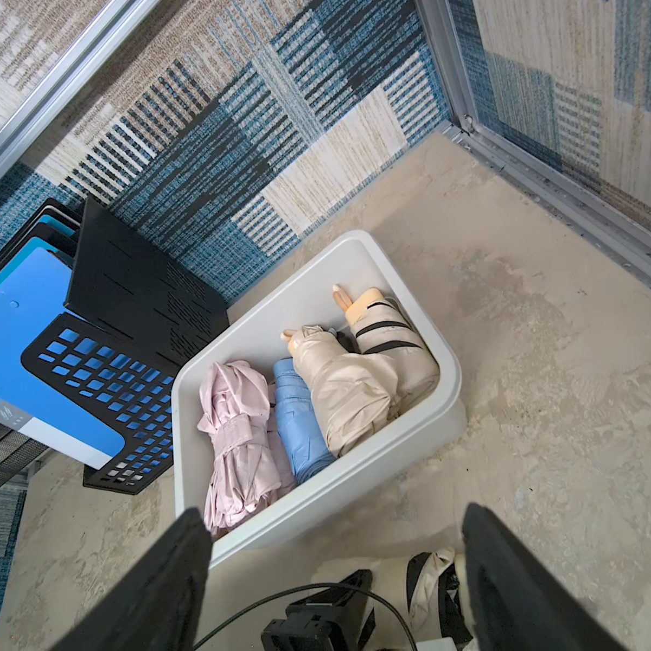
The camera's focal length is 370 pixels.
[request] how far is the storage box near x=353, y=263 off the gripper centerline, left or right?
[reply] 1.8 centimetres to the right
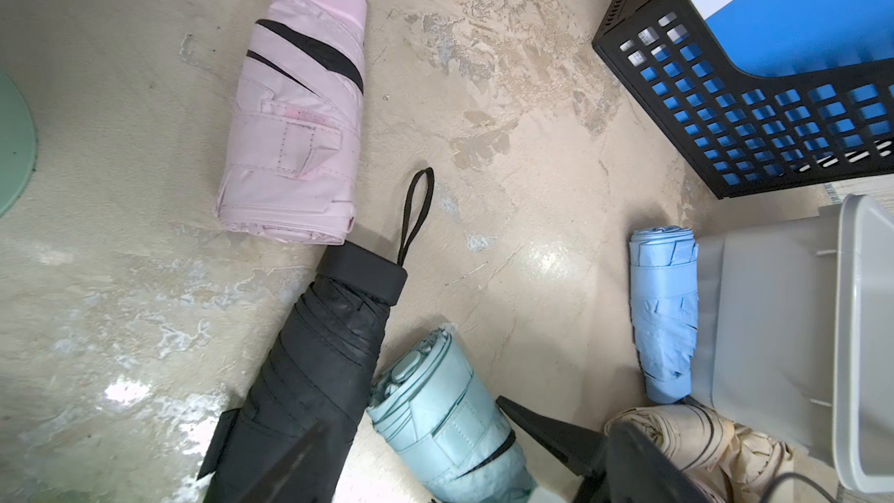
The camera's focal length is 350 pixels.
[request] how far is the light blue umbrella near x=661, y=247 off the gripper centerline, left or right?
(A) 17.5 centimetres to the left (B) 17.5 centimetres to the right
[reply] (B)
